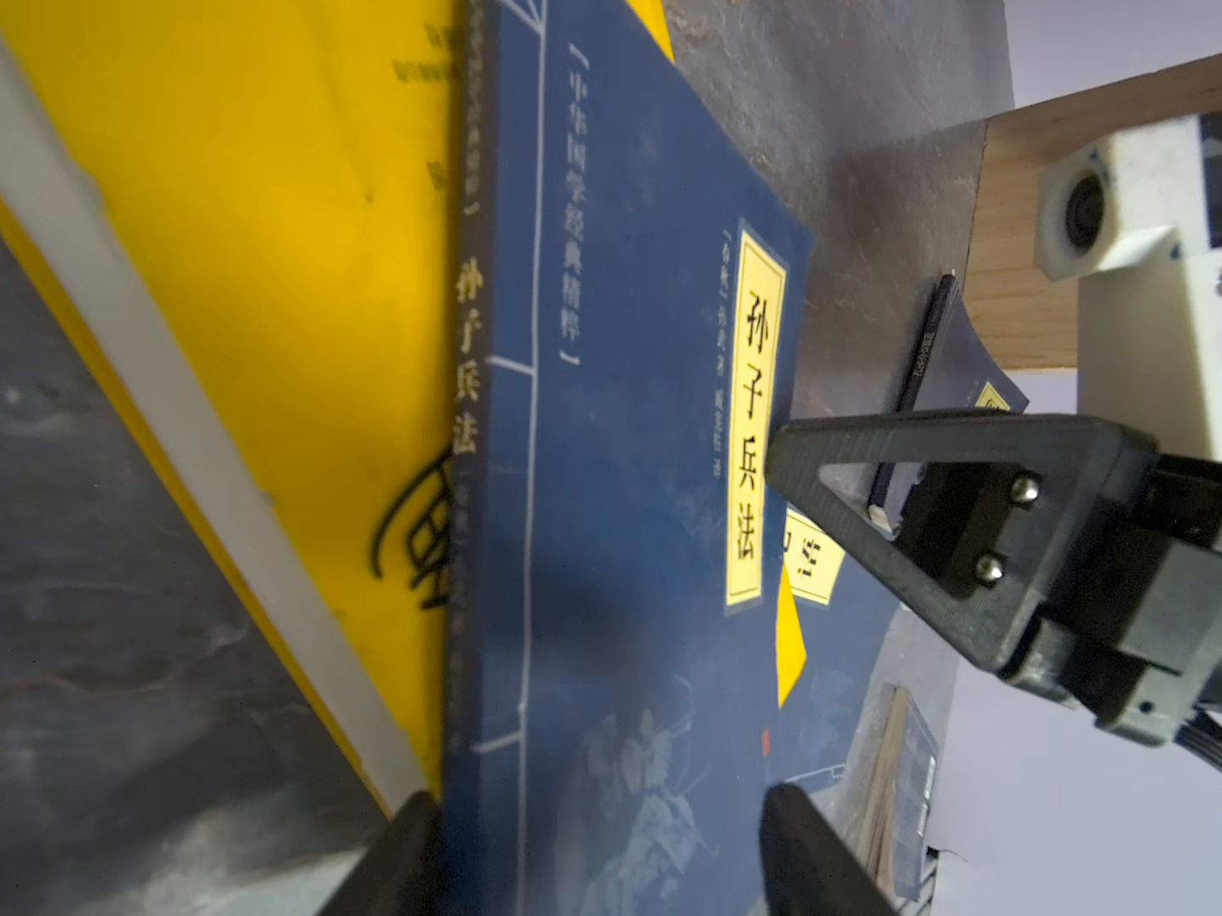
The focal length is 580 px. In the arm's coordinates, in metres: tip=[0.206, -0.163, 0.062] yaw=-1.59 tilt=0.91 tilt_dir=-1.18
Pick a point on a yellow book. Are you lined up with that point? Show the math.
Yellow book: at (202, 151)
Spot straight below the gripper: (585, 826)
Gap right in the picture ≈ -0.034 m
Gap up in the picture ≈ 0.097 m
Picture right, in the arm's axes = (cos(yaw), sin(yaw)) = (cos(-1.59), sin(-1.59)) = (-0.019, -1.000)
Picture up, in the arm's axes = (-sin(yaw), cos(yaw)) = (1.000, -0.019)
Move = gap right × picture right + gap up × picture up = -0.034 × (-0.019, -1.000) + 0.097 × (1.000, -0.019) = (0.098, 0.032) m
Goal = tip + move = (0.206, -0.163) + (0.098, 0.032) = (0.304, -0.131) m
Distance to move = √(0.098² + 0.032²) = 0.103 m
Lined up (within 0.02 m)? 0.103 ≥ 0.02, so no
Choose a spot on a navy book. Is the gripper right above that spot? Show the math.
Navy book: at (633, 251)
Spot straight below the gripper: (585, 826)
Gap right in the picture ≈ 0.027 m
Gap up in the picture ≈ 0.092 m
Picture right, in the arm's axes = (cos(yaw), sin(yaw)) = (cos(-1.59), sin(-1.59)) = (-0.019, -1.000)
Picture up, in the arm's axes = (-sin(yaw), cos(yaw)) = (1.000, -0.019)
Move = gap right × picture right + gap up × picture up = 0.027 × (-0.019, -1.000) + 0.092 × (1.000, -0.019) = (0.091, -0.029) m
Goal = tip + move = (0.206, -0.163) + (0.091, -0.029) = (0.297, -0.192) m
Distance to move = √(0.091² + (-0.029)²) = 0.096 m
Lined up (within 0.02 m)? 0.096 ≥ 0.02, so no
